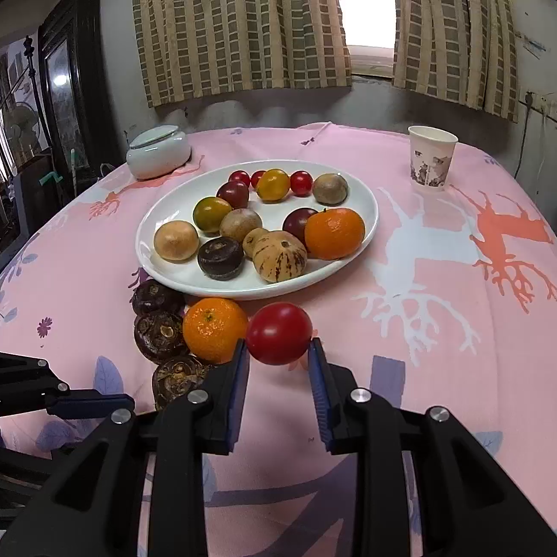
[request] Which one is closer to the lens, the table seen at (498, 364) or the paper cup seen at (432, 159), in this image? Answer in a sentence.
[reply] Between the table seen at (498, 364) and the paper cup seen at (432, 159), the one that comes first in depth is the table.
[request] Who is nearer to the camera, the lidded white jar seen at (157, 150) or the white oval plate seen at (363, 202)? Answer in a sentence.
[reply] From the camera's viewpoint, the closer of the lidded white jar seen at (157, 150) and the white oval plate seen at (363, 202) is the white oval plate.
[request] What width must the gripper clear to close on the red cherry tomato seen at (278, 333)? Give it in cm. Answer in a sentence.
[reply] Side to side, the width of the red cherry tomato seen at (278, 333) is about 2.9 centimeters.
